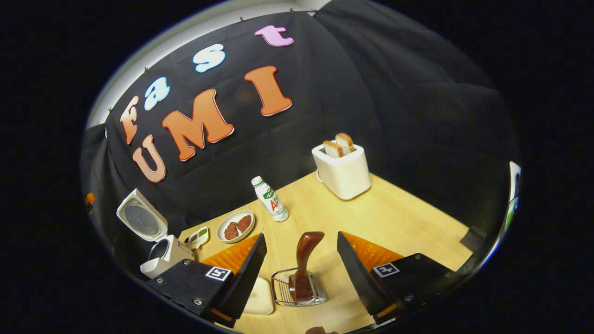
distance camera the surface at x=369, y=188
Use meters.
I'd estimate 0.46 meters.
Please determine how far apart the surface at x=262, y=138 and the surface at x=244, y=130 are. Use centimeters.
roughly 11 centimeters
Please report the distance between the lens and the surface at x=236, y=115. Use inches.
25 inches from the camera.
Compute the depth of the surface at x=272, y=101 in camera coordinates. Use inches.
26 inches.
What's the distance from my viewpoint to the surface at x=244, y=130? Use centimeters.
About 68 centimeters.
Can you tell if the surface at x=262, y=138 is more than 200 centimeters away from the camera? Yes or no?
No.
